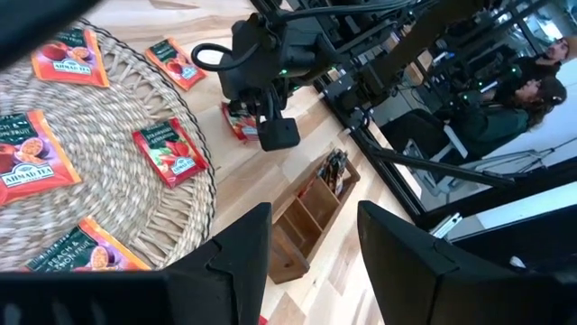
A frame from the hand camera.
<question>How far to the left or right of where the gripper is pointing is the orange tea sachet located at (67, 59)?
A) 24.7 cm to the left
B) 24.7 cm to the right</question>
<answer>A)</answer>
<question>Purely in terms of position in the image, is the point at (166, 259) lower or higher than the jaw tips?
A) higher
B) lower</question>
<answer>B)</answer>
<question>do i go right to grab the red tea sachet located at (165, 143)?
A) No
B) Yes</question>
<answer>A)</answer>
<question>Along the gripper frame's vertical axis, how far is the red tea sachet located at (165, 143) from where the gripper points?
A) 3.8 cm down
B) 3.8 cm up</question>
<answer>A)</answer>
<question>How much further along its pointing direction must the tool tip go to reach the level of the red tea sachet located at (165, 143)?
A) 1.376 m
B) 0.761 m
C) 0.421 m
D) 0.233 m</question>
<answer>D)</answer>
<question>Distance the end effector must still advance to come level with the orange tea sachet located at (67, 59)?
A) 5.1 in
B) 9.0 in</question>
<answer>B)</answer>
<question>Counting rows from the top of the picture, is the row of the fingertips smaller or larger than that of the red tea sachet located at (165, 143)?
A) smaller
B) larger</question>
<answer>B)</answer>
